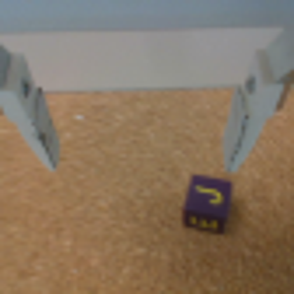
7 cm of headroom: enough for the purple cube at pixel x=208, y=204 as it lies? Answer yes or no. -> yes
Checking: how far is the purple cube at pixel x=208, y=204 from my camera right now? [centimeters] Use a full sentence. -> The purple cube at pixel x=208, y=204 appears at a camera distance of 29.5 cm.
